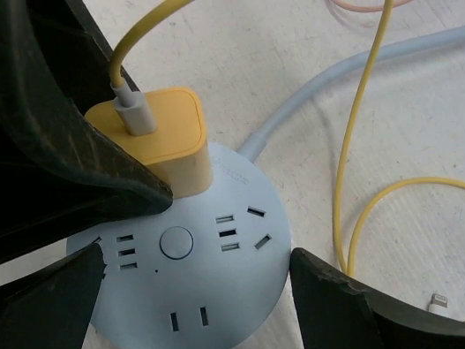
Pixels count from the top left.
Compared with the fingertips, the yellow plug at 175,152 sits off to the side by 5mm left.
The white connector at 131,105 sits 70mm from the gripper's fingertips.
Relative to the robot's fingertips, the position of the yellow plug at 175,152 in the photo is higher.
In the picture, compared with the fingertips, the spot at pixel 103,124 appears higher.
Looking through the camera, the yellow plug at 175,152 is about 116mm away.
